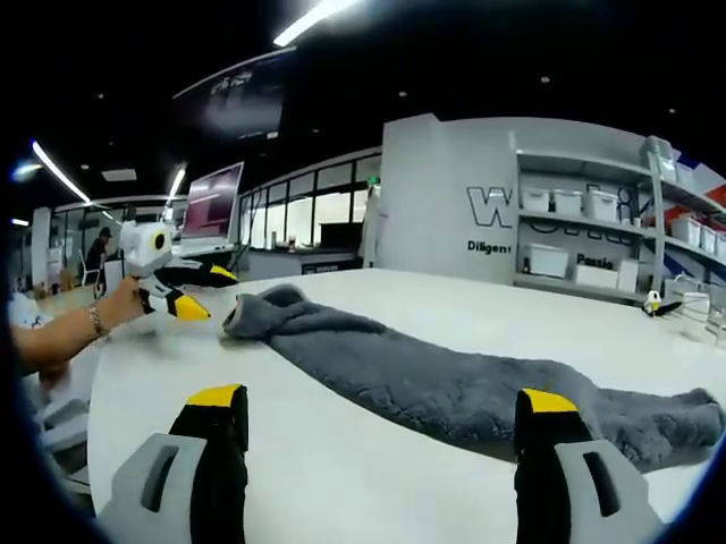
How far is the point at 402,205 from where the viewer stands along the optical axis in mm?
2949

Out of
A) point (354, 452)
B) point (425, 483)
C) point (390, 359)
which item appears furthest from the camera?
point (390, 359)

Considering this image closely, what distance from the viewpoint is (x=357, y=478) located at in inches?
4.69

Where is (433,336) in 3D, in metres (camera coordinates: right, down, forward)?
(0.092, 0.086, 0.381)

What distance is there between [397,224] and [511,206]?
1.43m

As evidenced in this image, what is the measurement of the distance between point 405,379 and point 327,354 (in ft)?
0.33

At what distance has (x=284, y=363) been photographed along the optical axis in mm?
270

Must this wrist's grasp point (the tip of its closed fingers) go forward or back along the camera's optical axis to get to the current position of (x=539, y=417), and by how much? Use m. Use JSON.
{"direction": "back", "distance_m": 0.059}

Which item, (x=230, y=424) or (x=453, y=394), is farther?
(x=453, y=394)

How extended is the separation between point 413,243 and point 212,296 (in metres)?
2.63

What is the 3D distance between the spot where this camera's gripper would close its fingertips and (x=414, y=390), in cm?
9.1

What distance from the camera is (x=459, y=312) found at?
1.726 ft

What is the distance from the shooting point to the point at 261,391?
205 millimetres

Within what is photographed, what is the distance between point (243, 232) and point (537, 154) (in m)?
7.12

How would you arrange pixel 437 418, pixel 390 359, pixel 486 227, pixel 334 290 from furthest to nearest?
1. pixel 486 227
2. pixel 334 290
3. pixel 390 359
4. pixel 437 418

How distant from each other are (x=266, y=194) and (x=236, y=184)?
610.9 cm

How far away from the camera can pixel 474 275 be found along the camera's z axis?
8.617 ft

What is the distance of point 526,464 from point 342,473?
0.12 m

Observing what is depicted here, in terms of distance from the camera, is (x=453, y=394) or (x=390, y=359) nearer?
(x=453, y=394)

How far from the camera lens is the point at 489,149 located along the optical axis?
2.28 metres

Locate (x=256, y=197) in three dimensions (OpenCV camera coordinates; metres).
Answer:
(-3.380, -2.410, 5.834)

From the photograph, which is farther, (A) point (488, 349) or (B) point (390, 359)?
(A) point (488, 349)

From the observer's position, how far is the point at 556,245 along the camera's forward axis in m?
2.02

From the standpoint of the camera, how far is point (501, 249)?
240.7 cm

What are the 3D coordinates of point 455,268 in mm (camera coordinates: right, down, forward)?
(921, -184, 2743)

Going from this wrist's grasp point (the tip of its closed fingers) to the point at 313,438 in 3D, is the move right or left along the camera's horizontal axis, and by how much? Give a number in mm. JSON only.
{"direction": "left", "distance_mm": 61}

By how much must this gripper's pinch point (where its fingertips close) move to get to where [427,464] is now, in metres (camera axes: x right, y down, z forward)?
(0.024, 0.073, 0.006)
